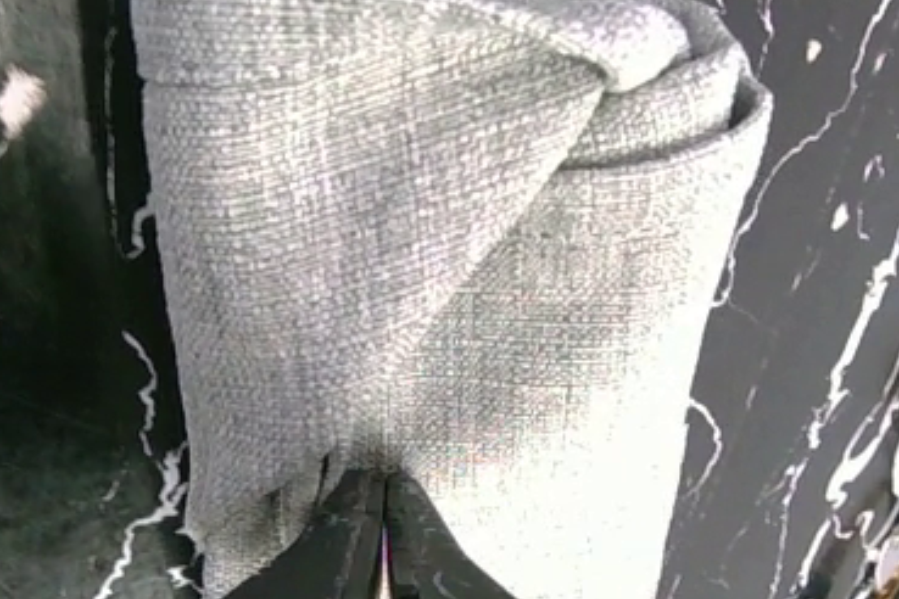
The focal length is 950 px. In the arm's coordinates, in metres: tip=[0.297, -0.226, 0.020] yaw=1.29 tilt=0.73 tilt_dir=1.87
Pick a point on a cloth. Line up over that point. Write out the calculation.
Cloth: pixel (444, 200)
Spot straight below the gripper: (335, 462)
Gap right in the picture ≈ 0.002 m
Gap up in the picture ≈ 0.051 m
Picture right, in the arm's axes = (cos(yaw), sin(yaw)) = (cos(1.29), sin(1.29)) = (0.277, 0.961)
Picture up, in the arm's axes = (-sin(yaw), cos(yaw)) = (-0.961, 0.277)
Move = gap right × picture right + gap up × picture up = 0.002 × (0.277, 0.961) + 0.051 × (-0.961, 0.277) = (-0.048, 0.016) m
Goal = tip + move = (0.297, -0.226) + (-0.048, 0.016) = (0.249, -0.210) m
Distance to move = √((-0.048)² + 0.016²) = 0.051 m
Already lined up (within 0.02 m)? 0.051 ≥ 0.02, so no
